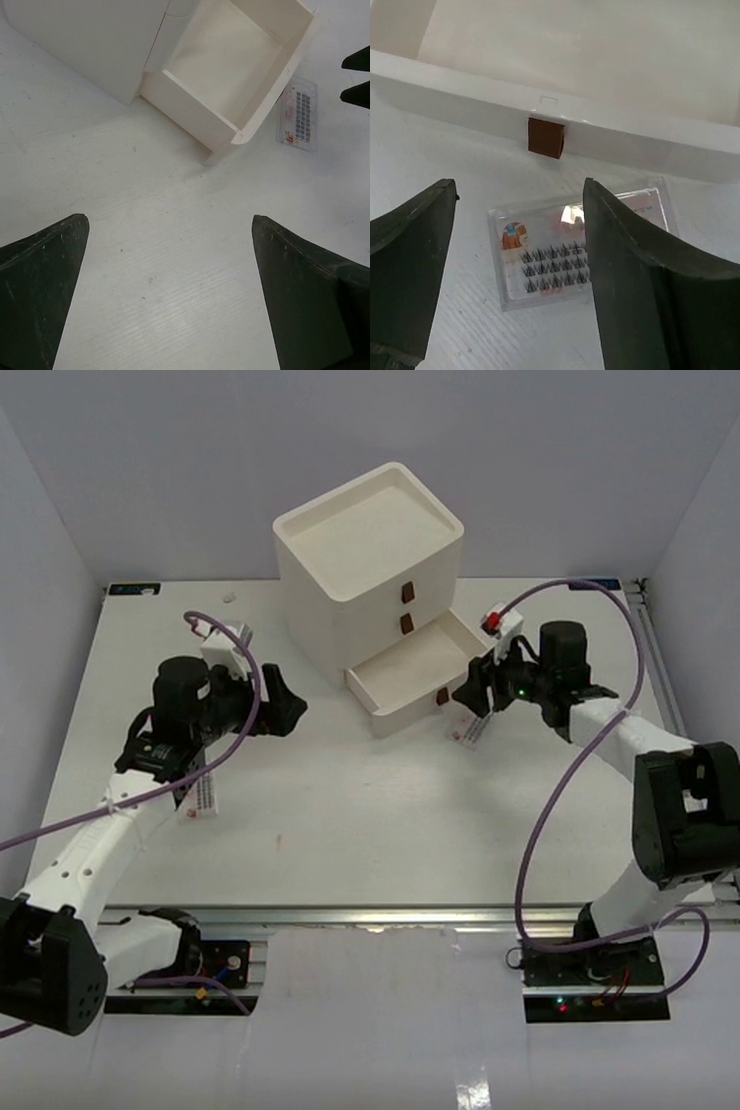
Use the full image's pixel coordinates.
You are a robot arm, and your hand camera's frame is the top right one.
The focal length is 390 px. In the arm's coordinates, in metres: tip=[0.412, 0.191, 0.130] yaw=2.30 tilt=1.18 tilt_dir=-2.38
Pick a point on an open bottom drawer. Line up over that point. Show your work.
Open bottom drawer: pixel (613, 24)
Where the gripper would land: (540, 219)
Gap right in the picture ≈ 0.054 m
Gap up in the picture ≈ 0.142 m
Picture right, in the arm's axes = (cos(yaw), sin(yaw)) = (cos(2.30), sin(2.30)) = (-0.666, 0.746)
Picture up, in the arm's axes = (-sin(yaw), cos(yaw)) = (-0.746, -0.666)
Move = gap right · picture right + gap up · picture up = 0.054 · (-0.666, 0.746) + 0.142 · (-0.746, -0.666) = (-0.142, -0.054) m
Goal = tip + move = (0.412, 0.191) + (-0.142, -0.054) = (0.270, 0.137) m
Length of the move = √((-0.142)² + (-0.054)²) = 0.152 m
Lined up before moving (within 0.02 m)? 0.152 ≥ 0.02, so no
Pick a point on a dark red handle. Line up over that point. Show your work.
Dark red handle: pixel (545, 137)
Where the gripper would land: (540, 219)
Gap right in the picture ≈ 0.007 m
Gap up in the picture ≈ 0.041 m
Picture right, in the arm's axes = (cos(yaw), sin(yaw)) = (cos(2.30), sin(2.30)) = (-0.666, 0.746)
Picture up, in the arm's axes = (-sin(yaw), cos(yaw)) = (-0.746, -0.666)
Move = gap right · picture right + gap up · picture up = 0.007 · (-0.666, 0.746) + 0.041 · (-0.746, -0.666) = (-0.035, -0.022) m
Goal = tip + move = (0.412, 0.191) + (-0.035, -0.022) = (0.377, 0.169) m
Length of the move = √((-0.035)² + (-0.022)²) = 0.041 m
Lined up before moving (within 0.02 m)? 0.041 ≥ 0.02, so no
